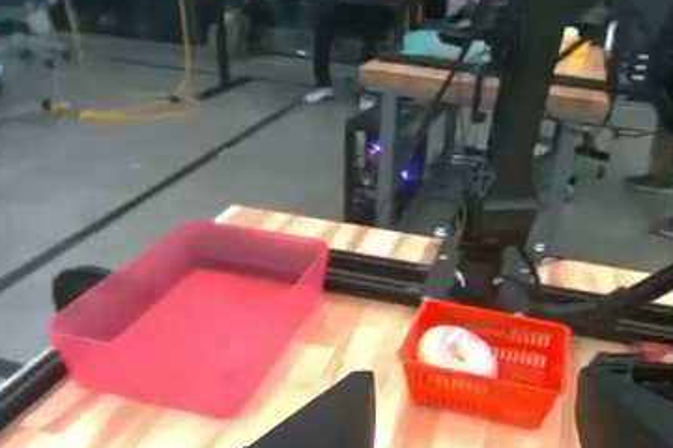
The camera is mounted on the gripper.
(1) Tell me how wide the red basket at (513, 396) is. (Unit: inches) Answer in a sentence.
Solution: The red basket at (513, 396) has a width of 6.4 inches.
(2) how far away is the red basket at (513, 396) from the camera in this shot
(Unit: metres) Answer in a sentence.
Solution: From the viewpoint of this photo, the red basket at (513, 396) is 0.557 metres away.
